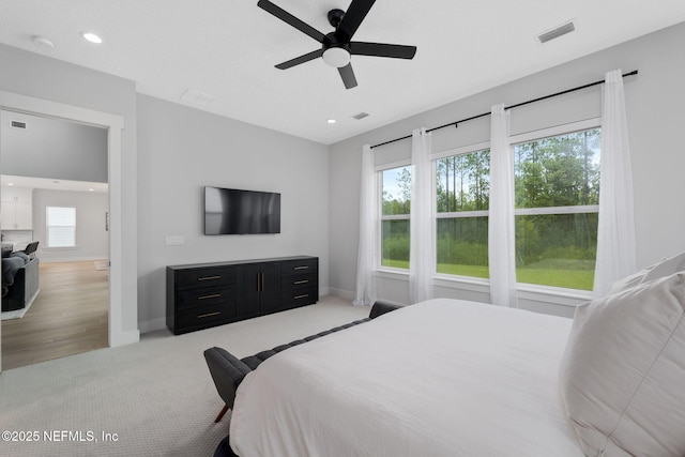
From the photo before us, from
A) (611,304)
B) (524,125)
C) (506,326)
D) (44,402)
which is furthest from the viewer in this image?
(524,125)

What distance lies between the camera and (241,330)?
3598 millimetres

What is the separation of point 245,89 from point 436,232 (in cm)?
313

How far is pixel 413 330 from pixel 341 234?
3.80 meters

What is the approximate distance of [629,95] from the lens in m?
2.61

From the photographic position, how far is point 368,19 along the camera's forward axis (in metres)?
2.32

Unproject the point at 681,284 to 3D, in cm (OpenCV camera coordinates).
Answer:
(86, 14, 73)

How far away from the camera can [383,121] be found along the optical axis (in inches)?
179

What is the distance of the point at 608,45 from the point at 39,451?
17.3 ft

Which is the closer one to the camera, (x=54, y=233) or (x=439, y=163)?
(x=439, y=163)

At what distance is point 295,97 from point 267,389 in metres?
3.39

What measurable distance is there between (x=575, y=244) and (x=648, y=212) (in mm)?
630

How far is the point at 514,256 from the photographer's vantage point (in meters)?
3.24

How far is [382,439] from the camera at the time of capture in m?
0.88

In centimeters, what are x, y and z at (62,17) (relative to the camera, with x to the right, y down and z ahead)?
(-221, -167, 227)

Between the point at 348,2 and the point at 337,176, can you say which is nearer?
the point at 348,2

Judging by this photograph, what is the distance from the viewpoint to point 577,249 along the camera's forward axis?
2.99 meters

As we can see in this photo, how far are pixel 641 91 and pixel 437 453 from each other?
3.51 meters

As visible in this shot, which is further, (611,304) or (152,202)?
(152,202)

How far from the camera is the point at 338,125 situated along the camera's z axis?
467cm

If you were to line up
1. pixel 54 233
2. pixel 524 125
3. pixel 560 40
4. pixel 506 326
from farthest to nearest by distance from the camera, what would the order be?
pixel 54 233
pixel 524 125
pixel 560 40
pixel 506 326

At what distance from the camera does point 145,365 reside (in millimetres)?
2658

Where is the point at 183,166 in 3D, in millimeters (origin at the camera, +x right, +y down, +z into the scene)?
(-2165, -846, 3906)
